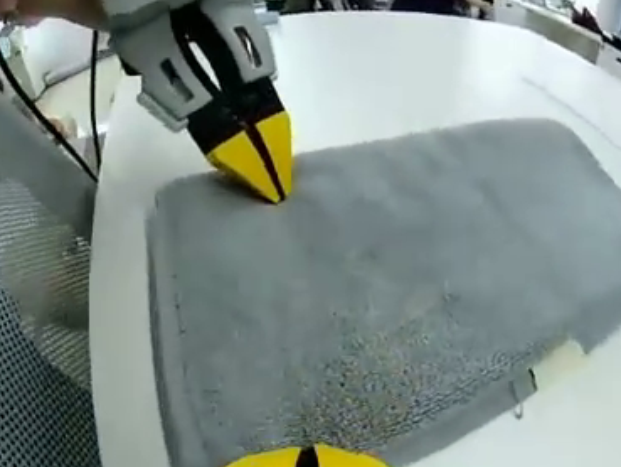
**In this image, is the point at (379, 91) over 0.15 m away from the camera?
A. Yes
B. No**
A

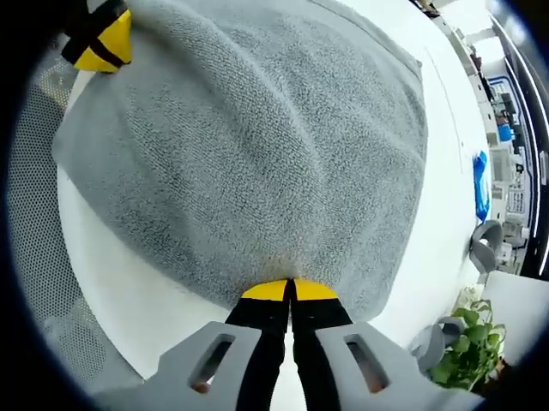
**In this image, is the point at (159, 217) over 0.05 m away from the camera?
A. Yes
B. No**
A

